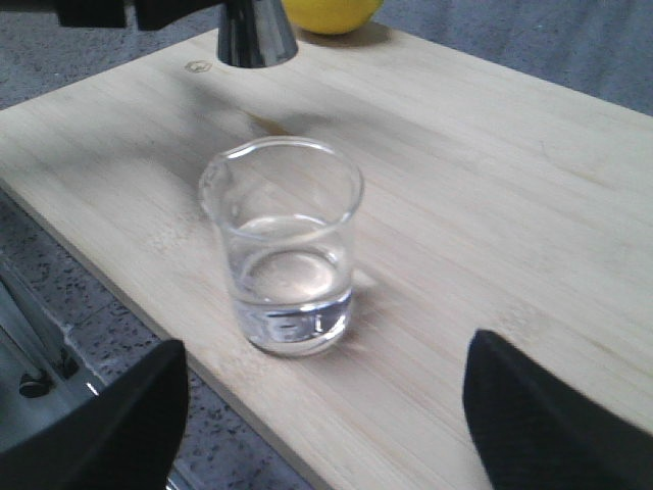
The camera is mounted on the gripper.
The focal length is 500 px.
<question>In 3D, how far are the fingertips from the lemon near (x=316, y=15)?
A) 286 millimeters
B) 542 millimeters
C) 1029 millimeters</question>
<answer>A) 286 millimeters</answer>
